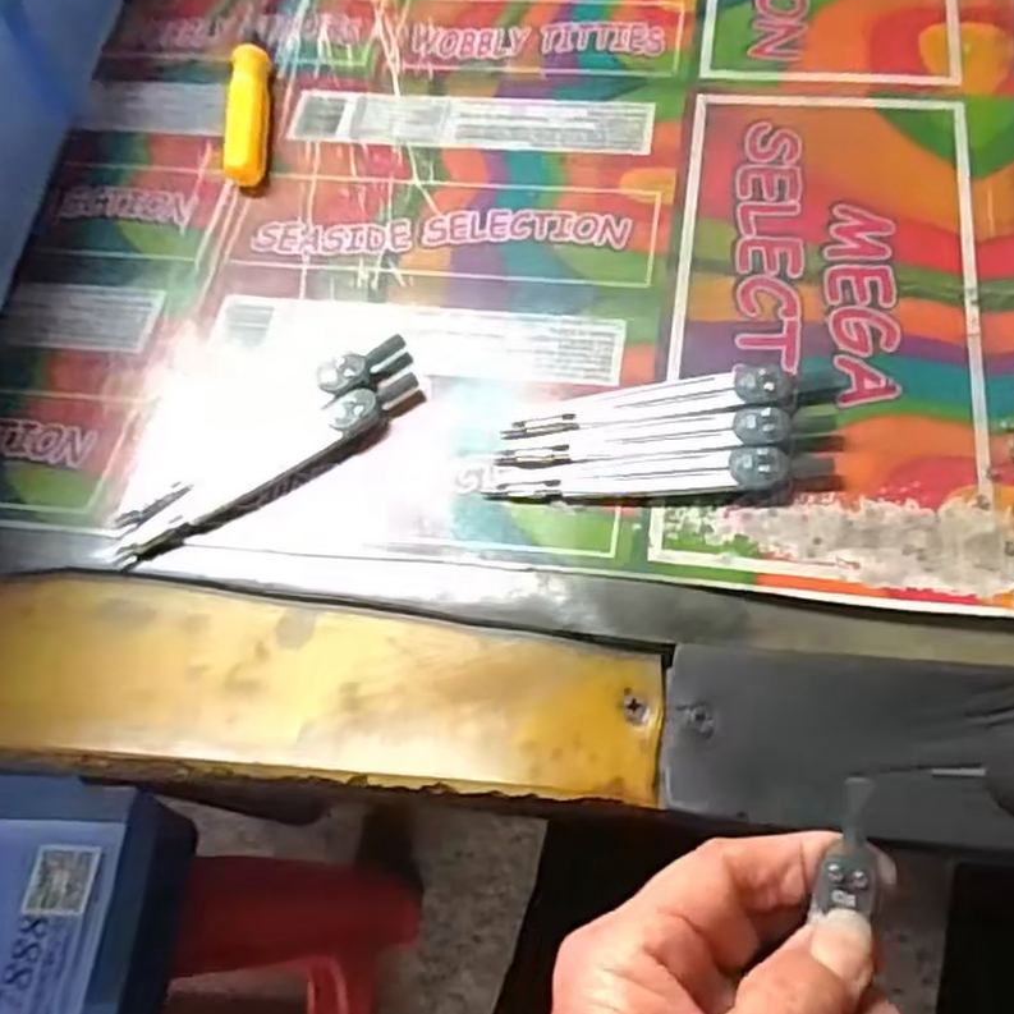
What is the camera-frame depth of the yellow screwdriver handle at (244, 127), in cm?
38.6
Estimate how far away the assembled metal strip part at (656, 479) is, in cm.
30.0
